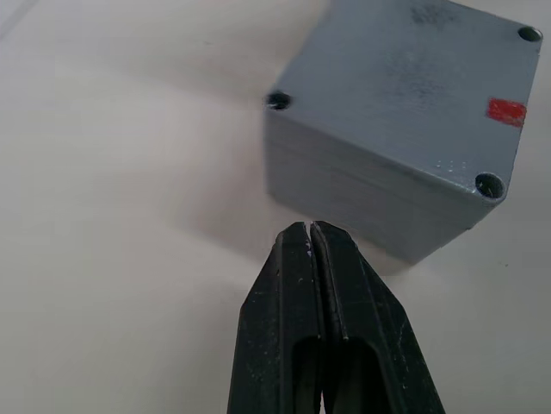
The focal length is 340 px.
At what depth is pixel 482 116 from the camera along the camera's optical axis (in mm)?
102

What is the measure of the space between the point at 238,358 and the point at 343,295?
0.070ft

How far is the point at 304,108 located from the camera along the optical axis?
0.100 meters

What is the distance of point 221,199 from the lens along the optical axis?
5.62 inches

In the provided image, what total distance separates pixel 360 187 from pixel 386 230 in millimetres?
24

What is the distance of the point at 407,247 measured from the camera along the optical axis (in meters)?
0.125

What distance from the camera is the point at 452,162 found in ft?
0.306

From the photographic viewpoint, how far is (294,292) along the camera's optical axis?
0.064 metres

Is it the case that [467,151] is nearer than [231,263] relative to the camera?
Yes

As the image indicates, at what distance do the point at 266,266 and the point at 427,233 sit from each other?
0.214ft

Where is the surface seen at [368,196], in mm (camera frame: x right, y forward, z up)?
(30, 111, 4)

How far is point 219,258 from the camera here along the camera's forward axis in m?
0.131

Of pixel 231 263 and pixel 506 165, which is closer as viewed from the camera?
pixel 506 165

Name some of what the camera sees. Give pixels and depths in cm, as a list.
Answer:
- lid (412, 86): 10.7 cm

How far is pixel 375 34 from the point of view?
11.8 centimetres

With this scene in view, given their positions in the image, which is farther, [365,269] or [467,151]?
[467,151]

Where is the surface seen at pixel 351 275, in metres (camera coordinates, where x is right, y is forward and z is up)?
(0.015, 0.067, -0.013)

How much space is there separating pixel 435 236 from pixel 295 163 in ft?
0.171
